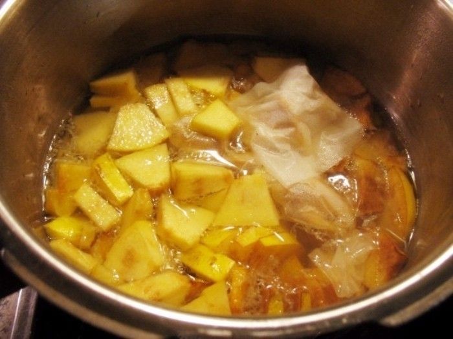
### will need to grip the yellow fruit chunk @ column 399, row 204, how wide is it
0.018 m

